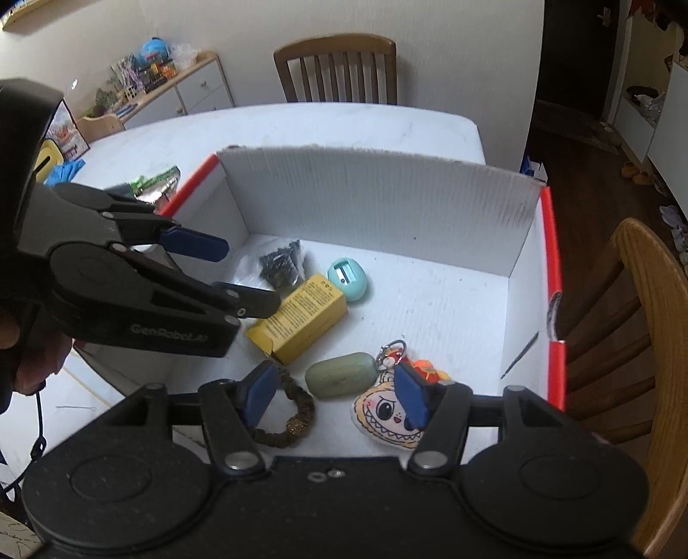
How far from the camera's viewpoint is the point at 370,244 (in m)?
0.295

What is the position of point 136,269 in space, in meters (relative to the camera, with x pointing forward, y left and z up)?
(0.121, 0.089, 0.010)

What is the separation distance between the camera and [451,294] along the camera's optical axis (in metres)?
0.262

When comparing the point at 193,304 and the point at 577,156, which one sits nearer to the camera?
the point at 193,304

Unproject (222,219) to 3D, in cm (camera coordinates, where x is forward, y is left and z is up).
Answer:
(28.9, 11.1, 7.1)

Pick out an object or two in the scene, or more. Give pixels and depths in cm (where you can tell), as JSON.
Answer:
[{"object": "dark hair tie", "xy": [288, 413]}, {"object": "yellow carton", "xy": [301, 316], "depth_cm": 23.5}, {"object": "box", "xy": [530, 315], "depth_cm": 17.2}, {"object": "cartoon-face charm", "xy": [389, 413], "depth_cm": 18.2}, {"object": "teal oval case", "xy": [347, 275], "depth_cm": 26.6}]

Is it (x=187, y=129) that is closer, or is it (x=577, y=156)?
(x=187, y=129)

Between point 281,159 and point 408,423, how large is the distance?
220 mm

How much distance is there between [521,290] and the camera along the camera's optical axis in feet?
0.684

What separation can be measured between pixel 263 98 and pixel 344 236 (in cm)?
125.7

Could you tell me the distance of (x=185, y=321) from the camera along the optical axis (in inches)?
4.55

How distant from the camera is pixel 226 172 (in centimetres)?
27.2

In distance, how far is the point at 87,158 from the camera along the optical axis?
2.247 ft

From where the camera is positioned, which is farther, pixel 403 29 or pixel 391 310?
pixel 403 29

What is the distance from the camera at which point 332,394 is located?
22.1 cm

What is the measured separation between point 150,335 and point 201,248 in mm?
115

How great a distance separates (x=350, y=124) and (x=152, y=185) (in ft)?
1.014

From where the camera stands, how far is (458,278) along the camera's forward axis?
0.884ft
